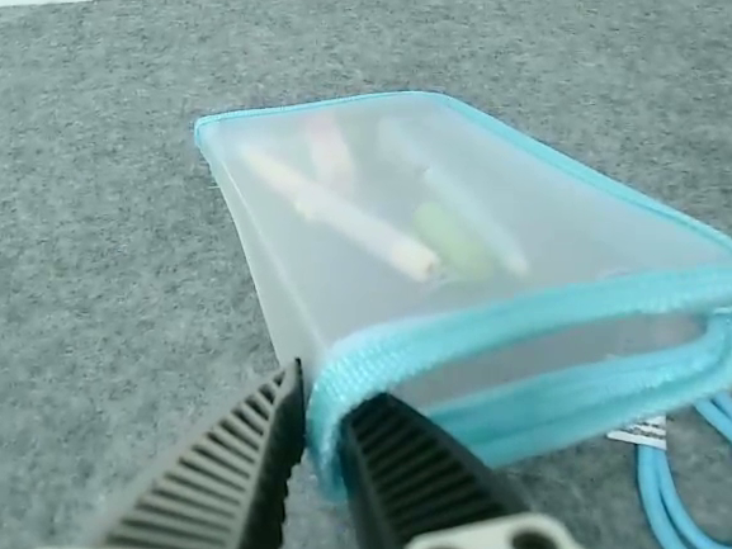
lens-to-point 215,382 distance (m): 0.198
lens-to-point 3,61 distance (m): 0.293
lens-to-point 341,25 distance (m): 0.303
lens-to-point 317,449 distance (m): 0.111
